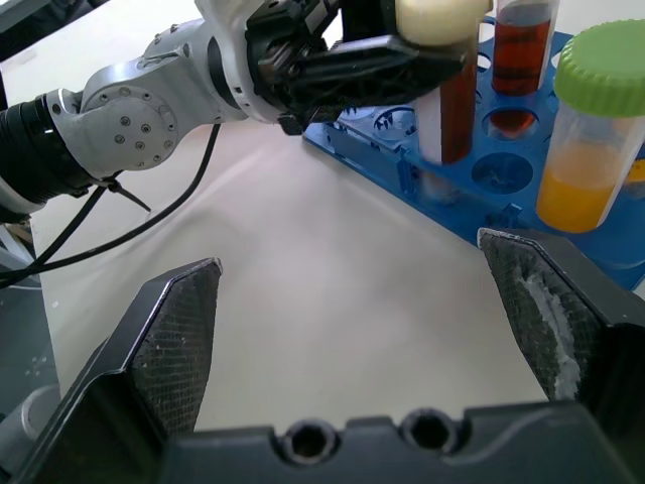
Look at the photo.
Which is the closer of the two, the spot at (369, 332) or the spot at (622, 109)?
(a) the spot at (369, 332)
(b) the spot at (622, 109)
(b) the spot at (622, 109)
Which object, the spot at (188, 239) or the spot at (94, 172), has more distance to the camera?
(a) the spot at (188, 239)
(b) the spot at (94, 172)
(a) the spot at (188, 239)
Who's farther from the camera here, the spot at (525, 149) or the spot at (404, 74)?
(a) the spot at (525, 149)
(b) the spot at (404, 74)
(a) the spot at (525, 149)
